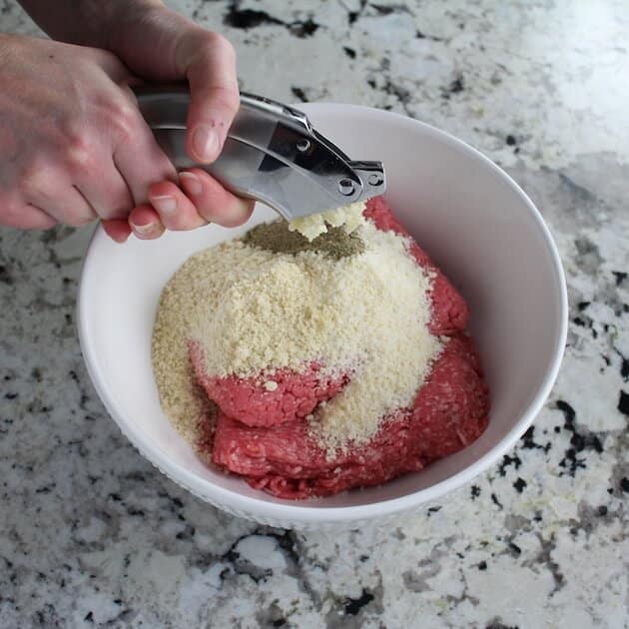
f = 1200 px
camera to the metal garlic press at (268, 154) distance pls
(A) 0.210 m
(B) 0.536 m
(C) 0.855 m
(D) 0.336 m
(B) 0.536 m
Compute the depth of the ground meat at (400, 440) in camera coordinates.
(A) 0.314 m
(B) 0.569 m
(B) 0.569 m
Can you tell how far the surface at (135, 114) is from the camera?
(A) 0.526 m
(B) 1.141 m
(A) 0.526 m
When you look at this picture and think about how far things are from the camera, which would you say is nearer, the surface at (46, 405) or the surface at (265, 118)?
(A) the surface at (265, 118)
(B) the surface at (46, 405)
(A) the surface at (265, 118)
